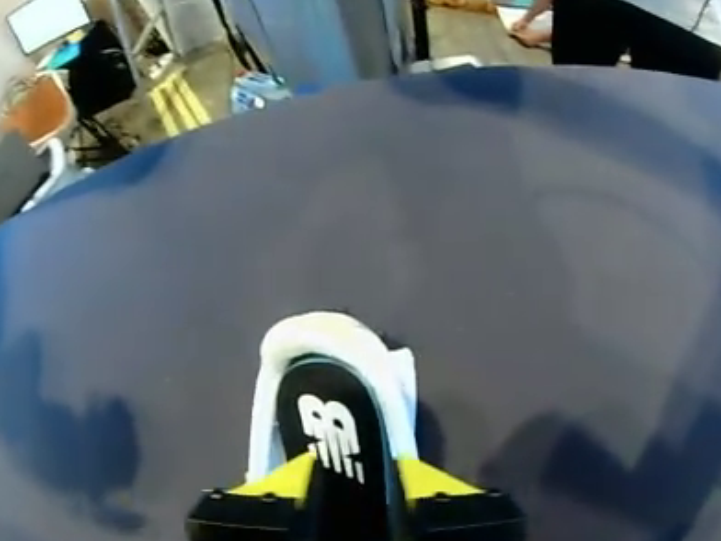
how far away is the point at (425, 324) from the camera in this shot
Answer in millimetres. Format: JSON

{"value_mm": 287}

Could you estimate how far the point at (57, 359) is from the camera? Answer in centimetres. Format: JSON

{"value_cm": 34.0}

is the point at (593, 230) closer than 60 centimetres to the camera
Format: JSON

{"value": true}

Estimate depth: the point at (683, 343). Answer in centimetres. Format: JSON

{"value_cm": 23.8}

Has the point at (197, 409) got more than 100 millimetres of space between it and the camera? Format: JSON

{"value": true}

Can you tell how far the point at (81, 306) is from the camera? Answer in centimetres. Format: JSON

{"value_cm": 36.2}

